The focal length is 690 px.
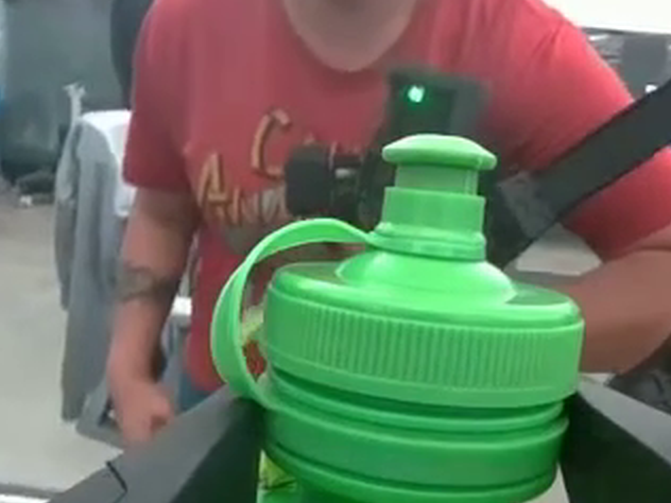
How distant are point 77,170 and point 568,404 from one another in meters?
1.396

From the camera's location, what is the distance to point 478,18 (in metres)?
0.560

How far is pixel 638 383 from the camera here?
18.16 inches

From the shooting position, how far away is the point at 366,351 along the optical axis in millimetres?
86

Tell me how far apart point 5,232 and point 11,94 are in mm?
1045

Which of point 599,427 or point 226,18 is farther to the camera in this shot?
point 226,18

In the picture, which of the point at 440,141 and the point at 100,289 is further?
the point at 100,289

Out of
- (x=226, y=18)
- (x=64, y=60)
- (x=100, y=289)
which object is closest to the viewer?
(x=226, y=18)

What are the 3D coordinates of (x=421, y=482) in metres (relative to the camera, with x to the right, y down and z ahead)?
(0.011, 0.029, 0.086)

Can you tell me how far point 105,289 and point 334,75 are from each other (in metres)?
0.936

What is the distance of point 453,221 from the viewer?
0.095 m

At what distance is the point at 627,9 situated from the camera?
4392 mm

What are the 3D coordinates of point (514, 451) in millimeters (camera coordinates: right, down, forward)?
(23, 26, 87)

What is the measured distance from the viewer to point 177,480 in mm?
70

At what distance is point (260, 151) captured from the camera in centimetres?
62.2

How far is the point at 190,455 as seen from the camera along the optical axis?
0.076 metres

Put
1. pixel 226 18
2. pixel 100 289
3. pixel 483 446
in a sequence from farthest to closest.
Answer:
1. pixel 100 289
2. pixel 226 18
3. pixel 483 446

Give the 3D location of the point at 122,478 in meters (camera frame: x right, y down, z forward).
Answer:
(-0.022, 0.024, 0.070)

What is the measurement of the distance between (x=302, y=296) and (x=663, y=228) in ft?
1.696

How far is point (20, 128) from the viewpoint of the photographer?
208.91 inches

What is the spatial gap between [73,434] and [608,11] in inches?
156.27

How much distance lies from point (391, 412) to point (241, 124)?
1.839 feet
